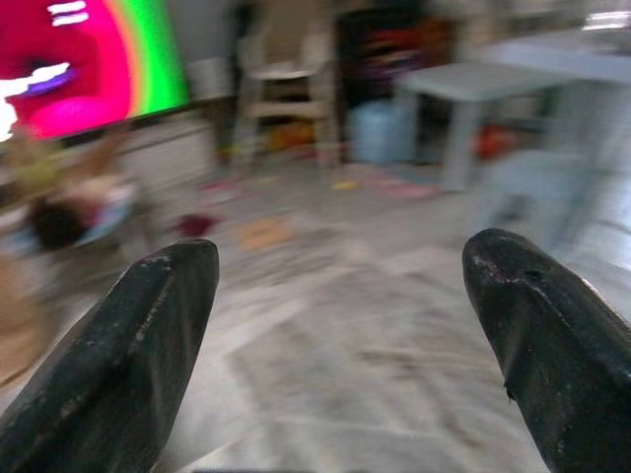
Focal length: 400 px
What's the as-the-crow-flies distance from pixel (275, 394) to pixel (293, 388) in centimeters? -> about 4.7 centimeters
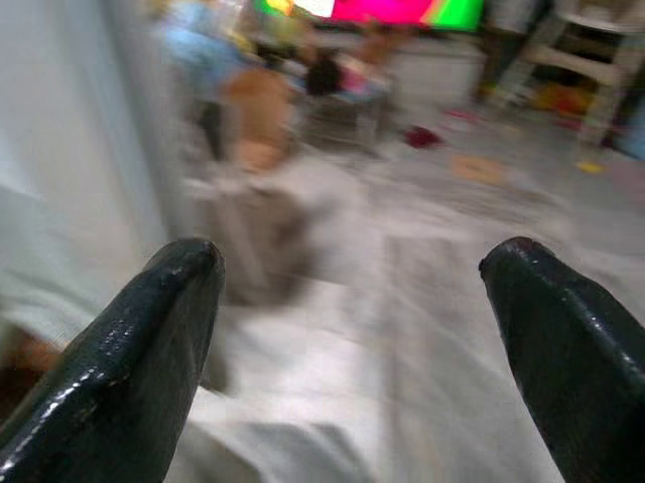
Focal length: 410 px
What's the as-the-crow-flies distance from pixel (340, 290) to pixel (261, 378) in centimeters? -> about 33.4 centimeters
